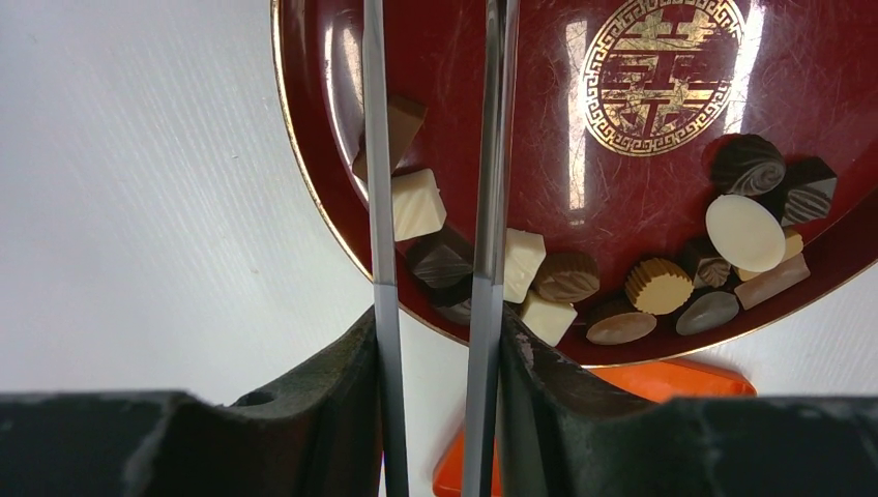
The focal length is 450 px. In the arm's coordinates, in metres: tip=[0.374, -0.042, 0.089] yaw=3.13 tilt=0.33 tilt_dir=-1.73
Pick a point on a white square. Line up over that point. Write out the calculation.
White square: at (418, 207)
Spot straight below the gripper: (434, 221)
Error right in the image: about -0.007 m
Error up in the image: about 0.008 m
Image right, in the arm's axes = (cos(yaw), sin(yaw)) = (cos(3.13), sin(3.13)) = (-1.000, 0.012)
Image up, in the arm's axes = (-sin(yaw), cos(yaw)) = (-0.012, -1.000)
Move = error right * image right + error up * image up = -0.007 * (-1.000, 0.012) + 0.008 * (-0.012, -1.000) = (0.007, -0.008) m
New position = tip + move = (0.374, -0.042) + (0.007, -0.008) = (0.381, -0.050) m
Length of the move = sqrt(0.007^2 + (-0.008)^2) = 0.011 m
Lined up to begin with (within 0.02 m)? 0.011 < 0.02, so yes
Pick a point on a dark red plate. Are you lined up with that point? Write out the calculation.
Dark red plate: at (650, 77)
Spot straight below the gripper: (434, 221)
Error right in the image: about 0.091 m
Error up in the image: about 0.058 m
Image right, in the arm's axes = (cos(yaw), sin(yaw)) = (cos(3.13), sin(3.13)) = (-1.000, 0.012)
Image up, in the arm's axes = (-sin(yaw), cos(yaw)) = (-0.012, -1.000)
Move = error right * image right + error up * image up = 0.091 * (-1.000, 0.012) + 0.058 * (-0.012, -1.000) = (-0.092, -0.057) m
New position = tip + move = (0.374, -0.042) + (-0.092, -0.057) = (0.282, -0.099) m
Length of the move = sqrt((-0.092)^2 + (-0.057)^2) = 0.108 m
Lined up (within 0.02 m)? 0.108 >= 0.02, so no
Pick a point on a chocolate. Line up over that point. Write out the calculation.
Chocolate: at (748, 168)
Spot straight below the gripper: (434, 221)
Error right in the image: about 0.139 m
Error up in the image: about 0.021 m
Image right, in the arm's axes = (cos(yaw), sin(yaw)) = (cos(3.13), sin(3.13)) = (-1.000, 0.012)
Image up, in the arm's axes = (-sin(yaw), cos(yaw)) = (-0.012, -1.000)
Move = error right * image right + error up * image up = 0.139 * (-1.000, 0.012) + 0.021 * (-0.012, -1.000) = (-0.139, -0.019) m
New position = tip + move = (0.374, -0.042) + (-0.139, -0.019) = (0.235, -0.061) m
Length of the move = sqrt((-0.139)^2 + (-0.019)^2) = 0.140 m
Lined up to begin with (within 0.02 m)? 0.140 >= 0.02, so no
